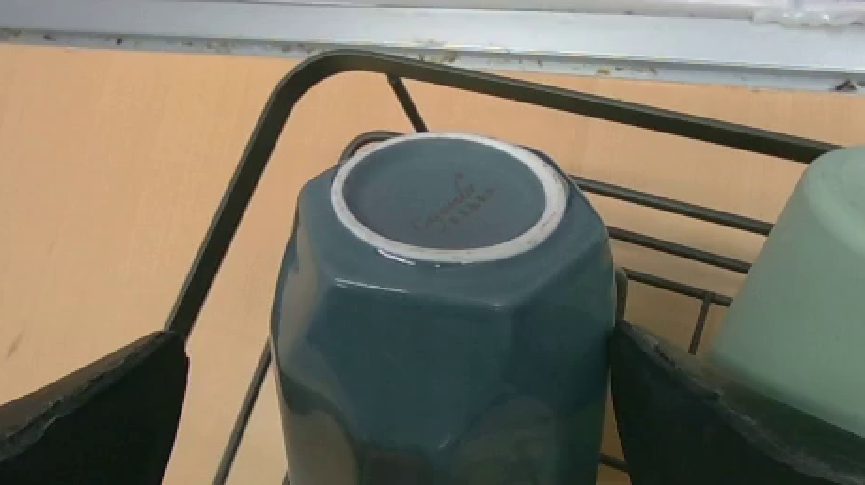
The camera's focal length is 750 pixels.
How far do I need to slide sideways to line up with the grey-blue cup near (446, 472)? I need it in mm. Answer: right 10mm
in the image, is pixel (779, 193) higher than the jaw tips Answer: yes
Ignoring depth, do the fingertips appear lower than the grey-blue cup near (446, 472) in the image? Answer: no
